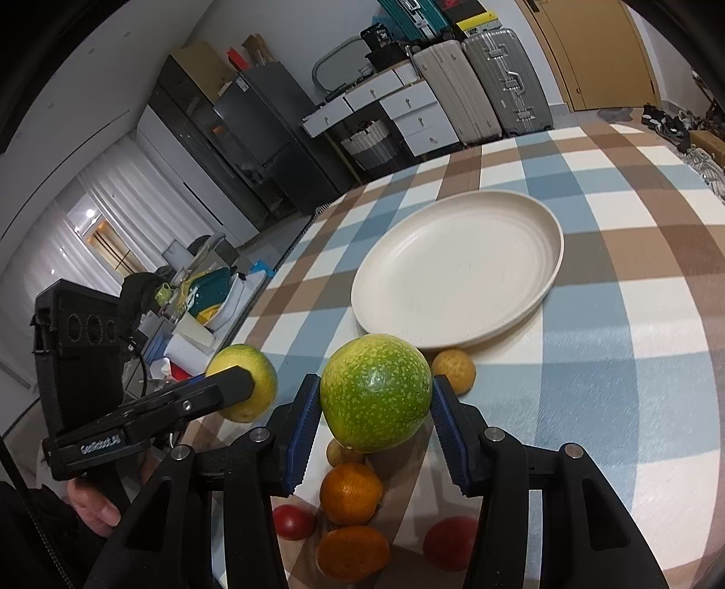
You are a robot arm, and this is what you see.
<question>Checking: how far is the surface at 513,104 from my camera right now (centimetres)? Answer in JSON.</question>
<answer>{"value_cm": 111.6}</answer>
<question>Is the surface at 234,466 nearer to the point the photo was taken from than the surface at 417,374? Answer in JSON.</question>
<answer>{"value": true}</answer>
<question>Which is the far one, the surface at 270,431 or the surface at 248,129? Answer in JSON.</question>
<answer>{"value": "surface at 248,129"}</answer>
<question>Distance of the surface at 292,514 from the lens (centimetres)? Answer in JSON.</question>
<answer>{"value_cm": 14.5}</answer>
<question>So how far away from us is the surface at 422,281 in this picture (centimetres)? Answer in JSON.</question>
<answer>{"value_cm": 25.9}</answer>
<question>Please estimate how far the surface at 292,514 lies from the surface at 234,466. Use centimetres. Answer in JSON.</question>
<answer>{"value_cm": 12.7}</answer>
